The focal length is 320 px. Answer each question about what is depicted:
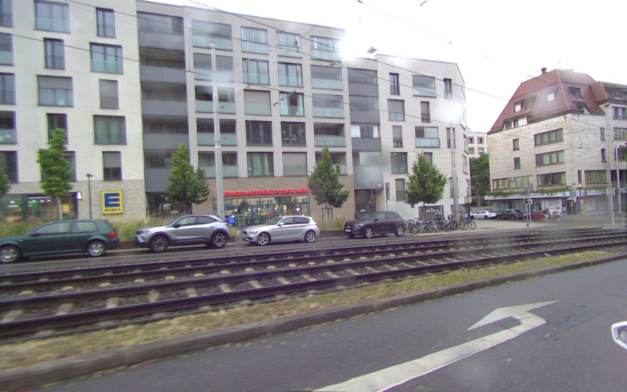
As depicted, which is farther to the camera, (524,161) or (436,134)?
(524,161)

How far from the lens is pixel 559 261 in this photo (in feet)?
25.6

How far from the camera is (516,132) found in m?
54.6

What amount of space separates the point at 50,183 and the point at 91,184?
12.6 metres

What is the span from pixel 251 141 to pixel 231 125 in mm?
3238

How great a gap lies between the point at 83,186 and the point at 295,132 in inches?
732

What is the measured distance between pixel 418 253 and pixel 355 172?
81.0 ft

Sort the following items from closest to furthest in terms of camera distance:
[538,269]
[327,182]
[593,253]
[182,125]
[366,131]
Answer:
[538,269]
[593,253]
[327,182]
[182,125]
[366,131]

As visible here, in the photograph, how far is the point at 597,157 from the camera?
4954 cm

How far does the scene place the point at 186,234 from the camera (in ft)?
46.8

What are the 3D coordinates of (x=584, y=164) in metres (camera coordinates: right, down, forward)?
(40.40, -4.89, 48.38)

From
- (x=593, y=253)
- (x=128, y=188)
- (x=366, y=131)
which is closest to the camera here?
(x=593, y=253)

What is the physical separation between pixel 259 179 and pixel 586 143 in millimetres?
50122

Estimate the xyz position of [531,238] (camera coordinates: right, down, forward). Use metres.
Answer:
(10.30, 1.85, 15.37)

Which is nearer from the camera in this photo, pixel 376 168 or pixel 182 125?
pixel 182 125

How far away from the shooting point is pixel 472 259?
890cm

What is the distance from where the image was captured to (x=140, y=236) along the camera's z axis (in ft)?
43.6

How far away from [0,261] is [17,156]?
1868cm

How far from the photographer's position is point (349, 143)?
34.0 m

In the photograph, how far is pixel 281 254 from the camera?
1088 cm

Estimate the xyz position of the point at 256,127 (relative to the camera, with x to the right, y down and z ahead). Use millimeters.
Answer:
(-6475, -7369, 34857)

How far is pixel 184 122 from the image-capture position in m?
30.8

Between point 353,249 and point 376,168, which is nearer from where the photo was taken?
point 353,249
